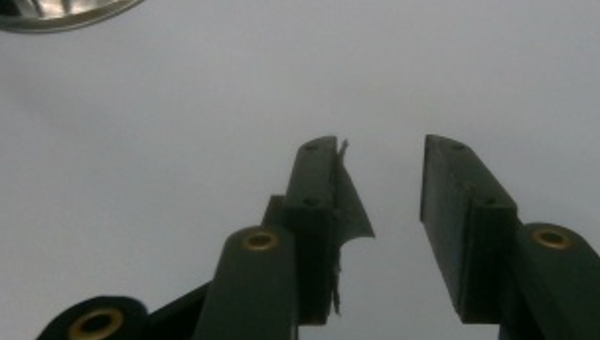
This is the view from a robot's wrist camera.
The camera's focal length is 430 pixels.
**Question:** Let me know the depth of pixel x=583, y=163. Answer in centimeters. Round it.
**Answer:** The camera is 20 centimeters from pixel x=583, y=163.

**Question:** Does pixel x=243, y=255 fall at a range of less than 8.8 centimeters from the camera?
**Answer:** yep

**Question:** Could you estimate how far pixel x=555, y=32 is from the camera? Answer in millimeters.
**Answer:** It's roughly 240 millimeters from the lens.

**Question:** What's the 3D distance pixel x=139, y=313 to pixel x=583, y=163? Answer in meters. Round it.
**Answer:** My estimate is 0.21 meters.

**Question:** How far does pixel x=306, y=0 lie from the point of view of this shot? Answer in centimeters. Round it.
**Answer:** That's 27 centimeters.

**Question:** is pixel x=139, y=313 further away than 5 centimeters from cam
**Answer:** yep

